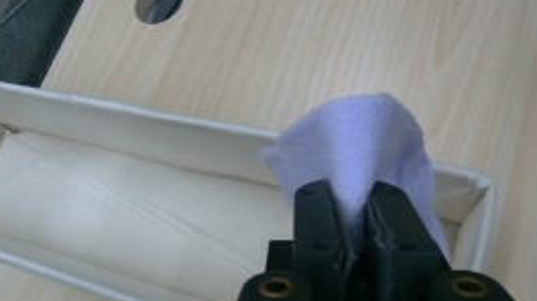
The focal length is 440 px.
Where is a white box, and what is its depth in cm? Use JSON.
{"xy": [114, 196], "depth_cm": 33.5}
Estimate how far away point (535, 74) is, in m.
0.314
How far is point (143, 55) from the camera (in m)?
0.389
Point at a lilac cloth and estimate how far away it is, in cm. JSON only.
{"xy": [352, 145], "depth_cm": 11.1}
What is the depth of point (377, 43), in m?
0.346
